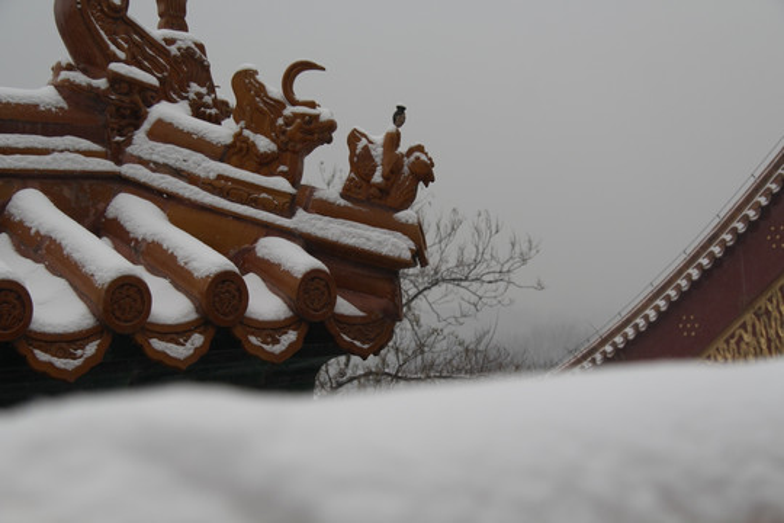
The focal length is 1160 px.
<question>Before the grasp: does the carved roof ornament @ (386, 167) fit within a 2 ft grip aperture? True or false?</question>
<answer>True.</answer>
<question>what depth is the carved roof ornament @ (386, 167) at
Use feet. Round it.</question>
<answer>The depth is 12 ft.</answer>
